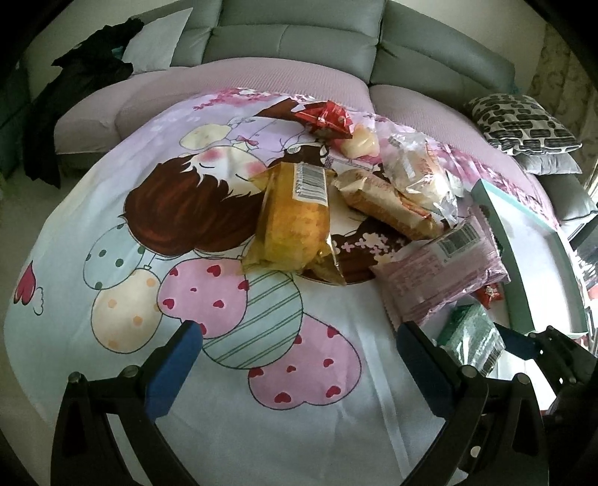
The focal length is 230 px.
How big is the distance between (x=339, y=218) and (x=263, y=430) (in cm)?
17.3

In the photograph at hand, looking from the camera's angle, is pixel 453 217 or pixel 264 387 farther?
pixel 453 217

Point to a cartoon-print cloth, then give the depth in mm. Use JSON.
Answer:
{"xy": [261, 374], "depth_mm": 120}

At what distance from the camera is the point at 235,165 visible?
0.217 metres

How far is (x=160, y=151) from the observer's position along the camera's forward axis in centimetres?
21.6

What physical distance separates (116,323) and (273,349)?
4.38 inches

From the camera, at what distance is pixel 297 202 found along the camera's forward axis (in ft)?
0.463

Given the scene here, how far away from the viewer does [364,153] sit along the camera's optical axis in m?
0.255

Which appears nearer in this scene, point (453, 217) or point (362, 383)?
point (362, 383)

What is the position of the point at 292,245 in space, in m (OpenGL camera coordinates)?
(-0.003, 0.007, -0.138)

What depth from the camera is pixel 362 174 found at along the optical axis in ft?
0.603

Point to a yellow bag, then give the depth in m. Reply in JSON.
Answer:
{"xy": [295, 224], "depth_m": 0.138}

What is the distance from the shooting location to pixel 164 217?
0.167 metres

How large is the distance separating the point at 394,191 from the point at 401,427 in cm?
18.2

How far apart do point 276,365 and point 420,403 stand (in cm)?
10.2

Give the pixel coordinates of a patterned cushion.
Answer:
(523, 123)

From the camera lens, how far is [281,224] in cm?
13.7

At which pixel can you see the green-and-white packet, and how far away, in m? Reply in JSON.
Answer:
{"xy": [474, 340], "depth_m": 0.121}

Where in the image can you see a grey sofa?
(299,41)

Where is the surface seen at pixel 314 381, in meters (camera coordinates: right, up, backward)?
(0.009, -0.073, -0.122)

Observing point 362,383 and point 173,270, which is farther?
point 173,270

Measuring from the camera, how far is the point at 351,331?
0.470 feet
